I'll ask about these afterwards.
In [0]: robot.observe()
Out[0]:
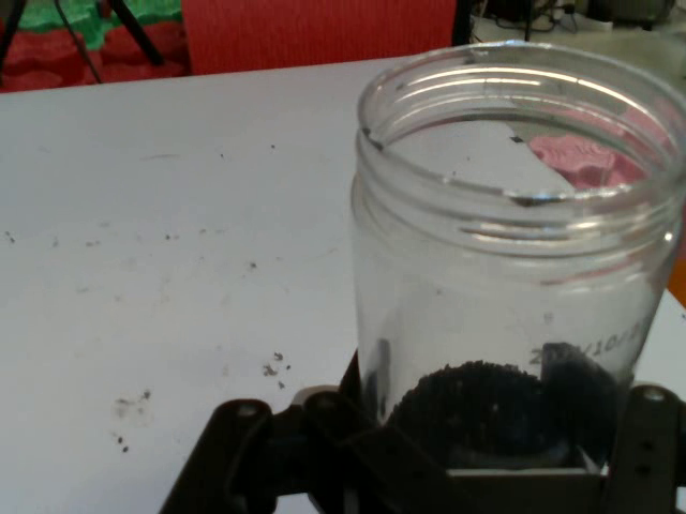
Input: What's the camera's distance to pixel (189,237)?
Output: It's roughly 44 cm from the lens.
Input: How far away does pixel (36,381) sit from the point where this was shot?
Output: The camera is 34 cm from pixel (36,381).
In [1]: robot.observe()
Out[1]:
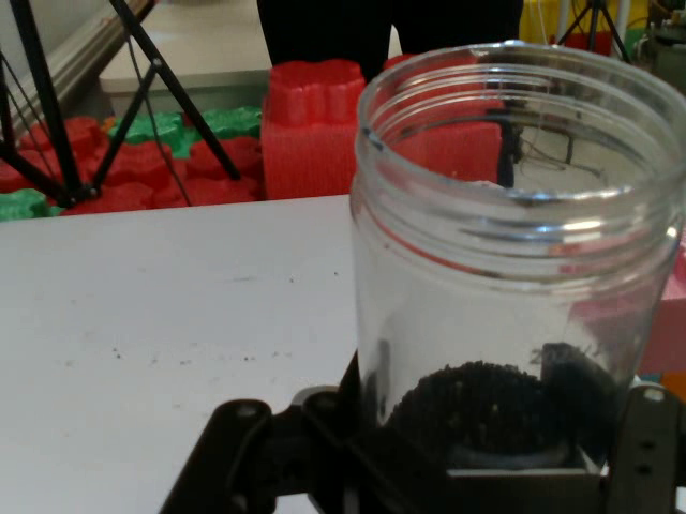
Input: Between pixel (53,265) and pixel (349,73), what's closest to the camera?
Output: Pixel (53,265) is the nearer one.
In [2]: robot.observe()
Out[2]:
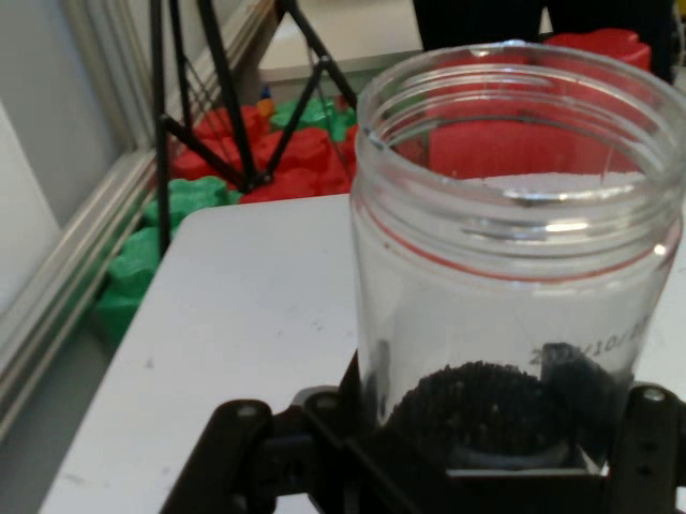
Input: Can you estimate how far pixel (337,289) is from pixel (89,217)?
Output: Roughly 44 cm in a straight line.
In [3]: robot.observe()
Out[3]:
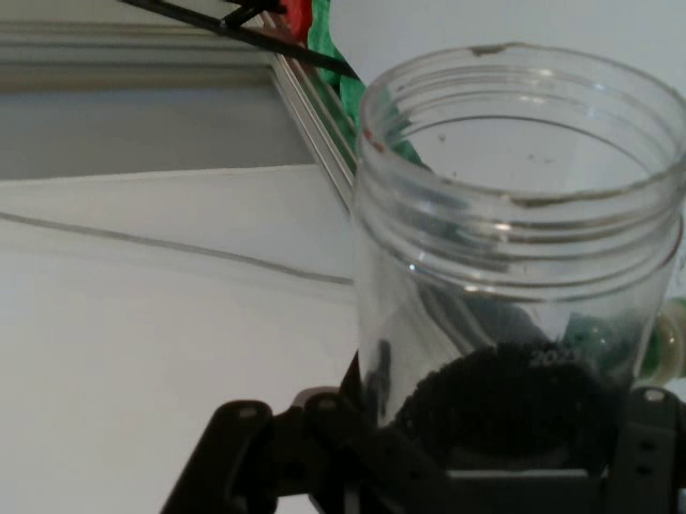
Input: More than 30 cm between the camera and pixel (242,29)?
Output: yes
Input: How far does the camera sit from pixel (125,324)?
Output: About 67 cm from the camera.
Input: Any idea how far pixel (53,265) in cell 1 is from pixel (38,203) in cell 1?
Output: Straight line: 30 cm.
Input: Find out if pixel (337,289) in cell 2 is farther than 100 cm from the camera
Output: no
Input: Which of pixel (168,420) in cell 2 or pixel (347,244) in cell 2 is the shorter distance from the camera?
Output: It's pixel (168,420) in cell 2.
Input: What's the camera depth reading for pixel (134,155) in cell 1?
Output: Somewhere near 105 cm.
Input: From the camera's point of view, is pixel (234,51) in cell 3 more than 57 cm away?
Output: yes
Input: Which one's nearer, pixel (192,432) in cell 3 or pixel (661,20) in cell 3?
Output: Pixel (661,20) in cell 3 is closer to the camera.
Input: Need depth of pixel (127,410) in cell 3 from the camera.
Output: Its depth is about 59 cm.
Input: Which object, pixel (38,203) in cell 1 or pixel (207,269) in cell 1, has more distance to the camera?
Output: Pixel (38,203) in cell 1, it's more distant.
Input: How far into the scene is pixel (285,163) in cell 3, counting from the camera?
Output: I'd estimate 95 cm.
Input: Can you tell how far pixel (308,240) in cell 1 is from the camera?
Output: The camera is 68 cm from pixel (308,240) in cell 1.
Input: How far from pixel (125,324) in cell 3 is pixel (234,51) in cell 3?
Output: 60 cm
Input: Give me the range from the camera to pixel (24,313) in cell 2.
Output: About 73 cm.
